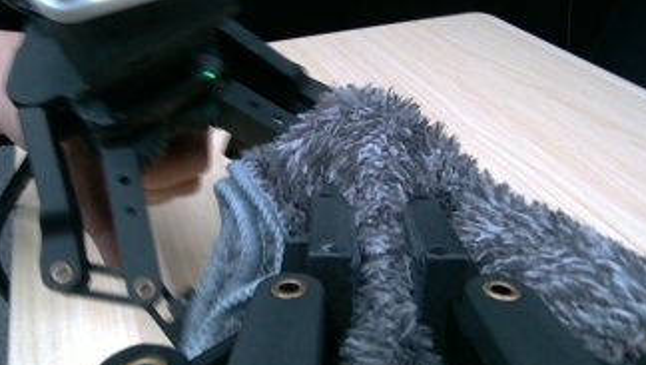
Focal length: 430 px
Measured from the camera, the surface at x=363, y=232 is 0.089 metres away.
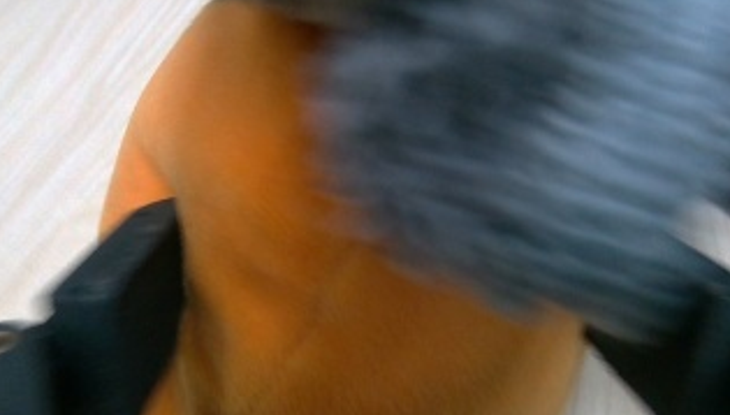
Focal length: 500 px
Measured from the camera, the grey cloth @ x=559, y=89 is 0.062 metres away.
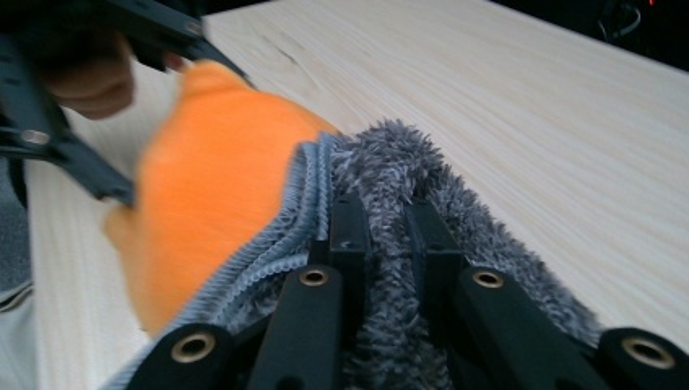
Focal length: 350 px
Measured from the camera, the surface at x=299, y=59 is 0.405 metres away.
